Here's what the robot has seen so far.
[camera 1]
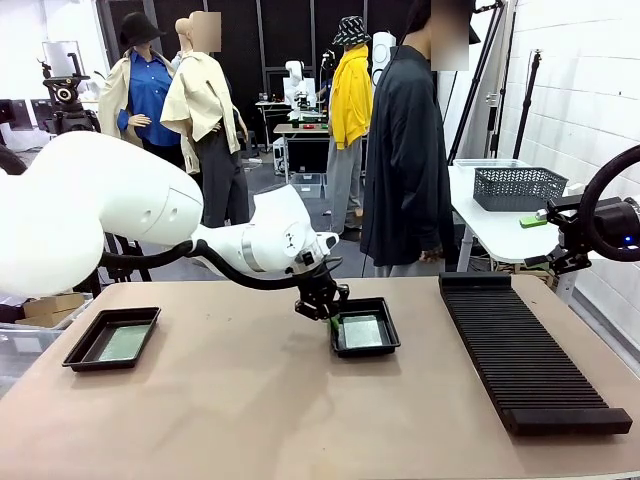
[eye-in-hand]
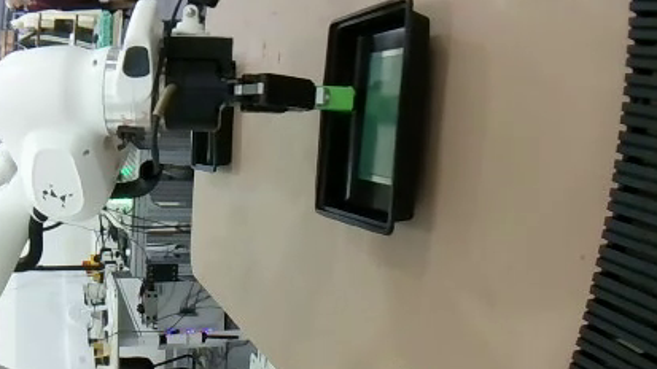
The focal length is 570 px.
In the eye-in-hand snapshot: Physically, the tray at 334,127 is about 7.8 inches in length.
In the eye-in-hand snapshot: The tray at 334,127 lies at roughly 21.5 inches from the camera.
